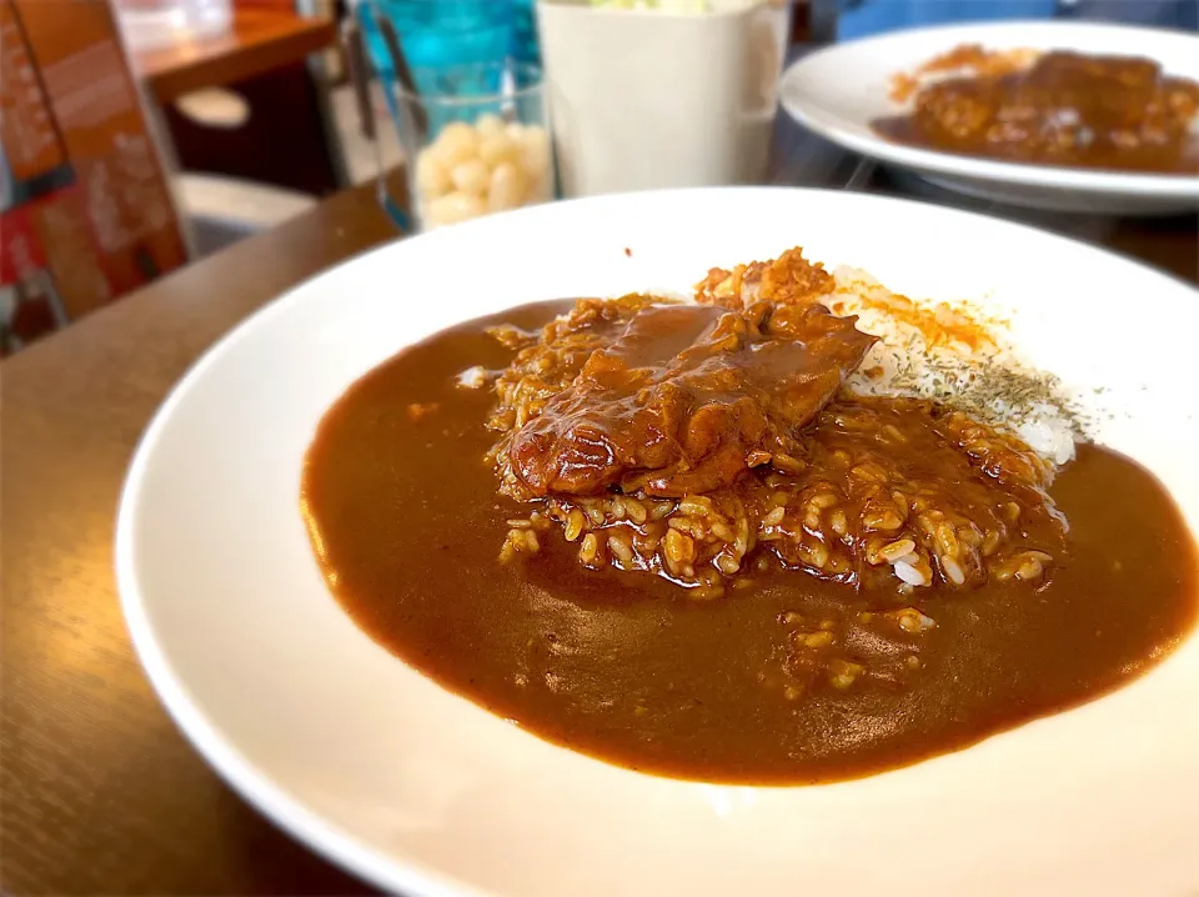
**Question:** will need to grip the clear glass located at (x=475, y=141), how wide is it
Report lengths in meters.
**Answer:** 0.073 meters

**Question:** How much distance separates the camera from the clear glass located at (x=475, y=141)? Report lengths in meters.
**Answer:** 0.481 meters

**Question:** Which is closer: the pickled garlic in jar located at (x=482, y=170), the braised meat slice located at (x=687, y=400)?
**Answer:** the braised meat slice

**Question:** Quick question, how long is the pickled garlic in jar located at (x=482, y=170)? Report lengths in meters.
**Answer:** 0.055 meters

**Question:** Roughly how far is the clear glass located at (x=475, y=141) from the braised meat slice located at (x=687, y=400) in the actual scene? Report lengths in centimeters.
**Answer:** 18.7 centimeters

